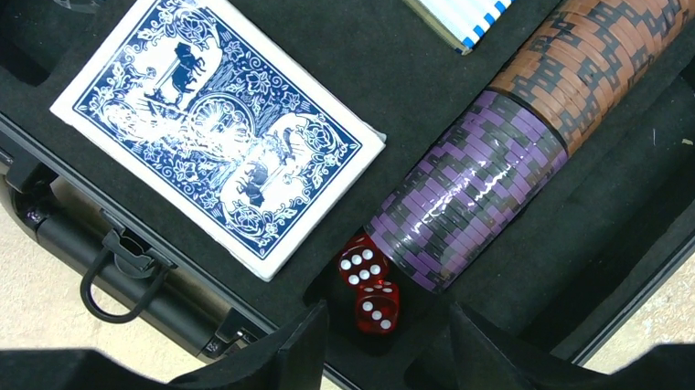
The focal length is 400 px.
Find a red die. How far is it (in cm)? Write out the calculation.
Location: (378, 305)
Edge pixels: (377, 283), (377, 333)
Apparent size = 333 - 283 = 50 px
Physical size ~ 2.1 cm
Depth = focal length * physical size / apparent size = 400 * 2.1 / 50 = 16.8 cm
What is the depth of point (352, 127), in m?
0.135
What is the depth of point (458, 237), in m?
0.133
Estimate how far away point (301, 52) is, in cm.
13.6
